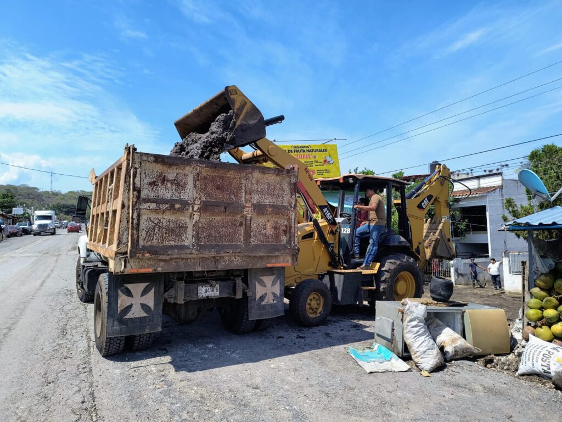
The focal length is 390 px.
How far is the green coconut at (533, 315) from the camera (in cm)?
536.3
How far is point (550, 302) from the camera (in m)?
5.31
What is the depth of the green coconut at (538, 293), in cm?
550.0
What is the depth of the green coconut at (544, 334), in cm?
512.5
